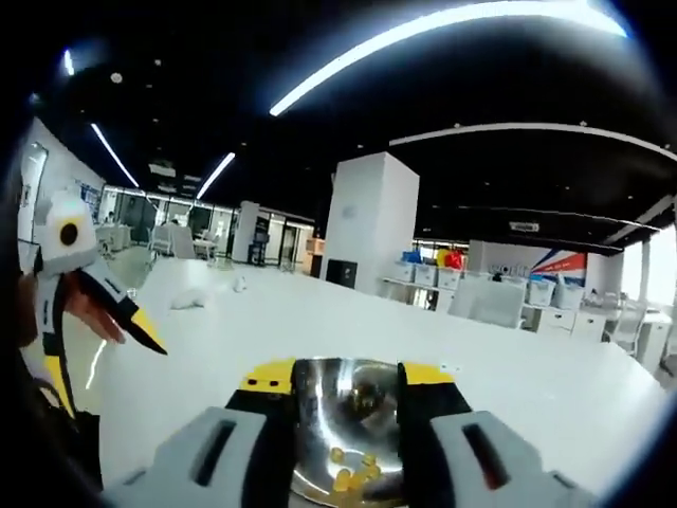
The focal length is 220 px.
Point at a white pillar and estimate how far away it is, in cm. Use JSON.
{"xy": [374, 198], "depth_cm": 305.3}
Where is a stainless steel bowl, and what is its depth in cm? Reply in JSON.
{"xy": [349, 431], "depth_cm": 17.0}
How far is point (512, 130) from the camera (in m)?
1.89
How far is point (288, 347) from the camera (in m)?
0.44
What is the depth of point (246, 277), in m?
1.19
